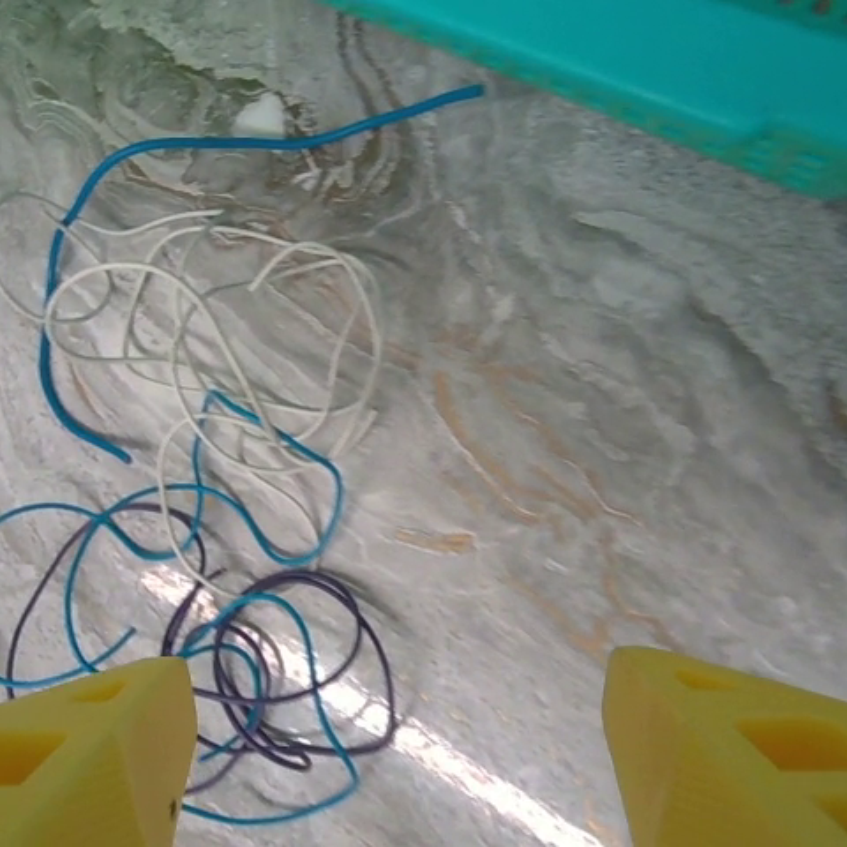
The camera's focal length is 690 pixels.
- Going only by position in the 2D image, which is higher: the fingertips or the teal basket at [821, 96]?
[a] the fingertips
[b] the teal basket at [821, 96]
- b
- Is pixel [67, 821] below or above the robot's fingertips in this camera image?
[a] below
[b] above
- a
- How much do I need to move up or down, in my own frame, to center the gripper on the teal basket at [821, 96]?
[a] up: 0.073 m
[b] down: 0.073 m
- a
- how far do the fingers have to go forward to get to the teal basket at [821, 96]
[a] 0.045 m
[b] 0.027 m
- b
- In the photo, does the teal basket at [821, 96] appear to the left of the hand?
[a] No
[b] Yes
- a
